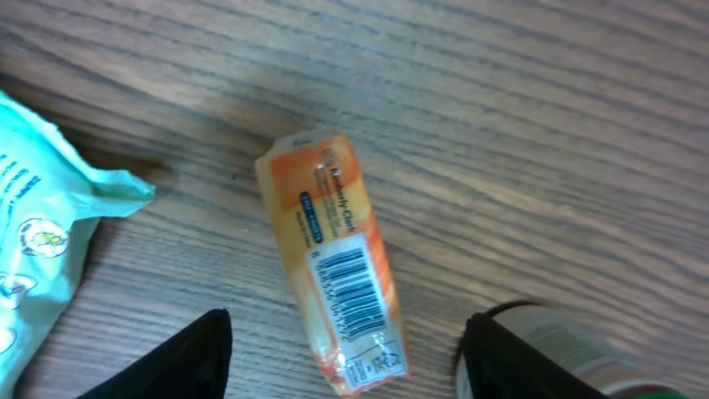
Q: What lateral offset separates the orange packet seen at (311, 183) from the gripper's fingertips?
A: left 0.010 m
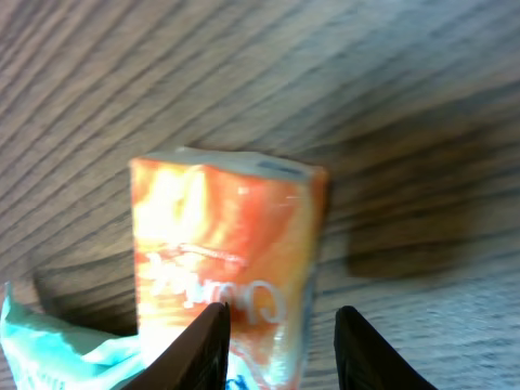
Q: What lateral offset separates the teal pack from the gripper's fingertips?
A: left 0.075 m
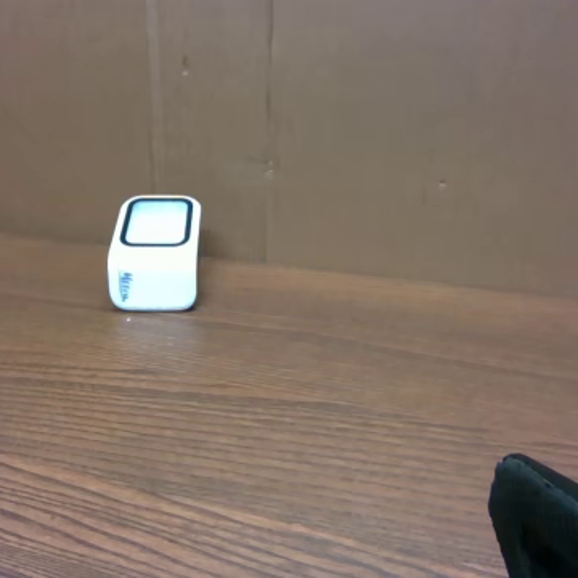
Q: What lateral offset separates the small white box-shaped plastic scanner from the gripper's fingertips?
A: left 0.092 m
